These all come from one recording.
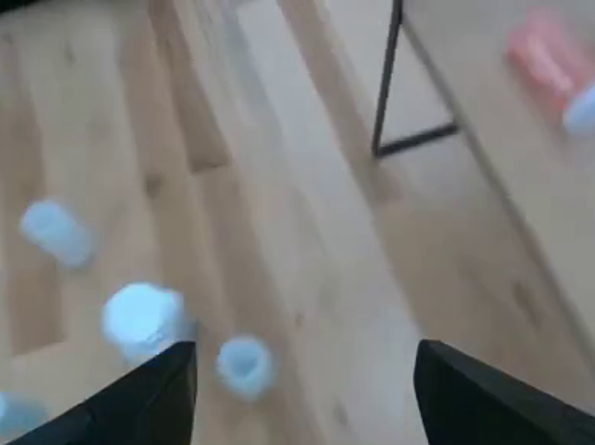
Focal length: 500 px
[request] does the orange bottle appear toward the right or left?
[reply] Right
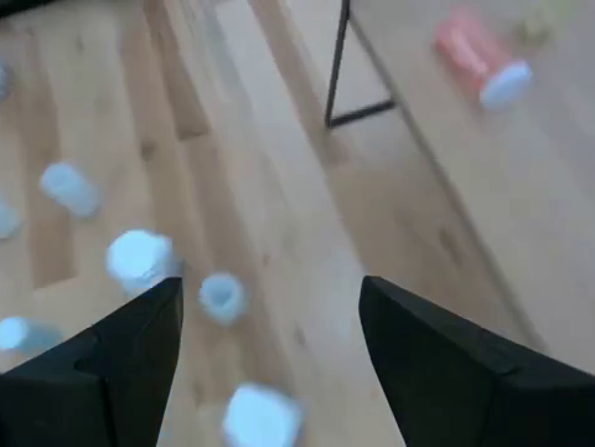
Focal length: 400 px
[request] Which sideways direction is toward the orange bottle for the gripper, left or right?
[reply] Right
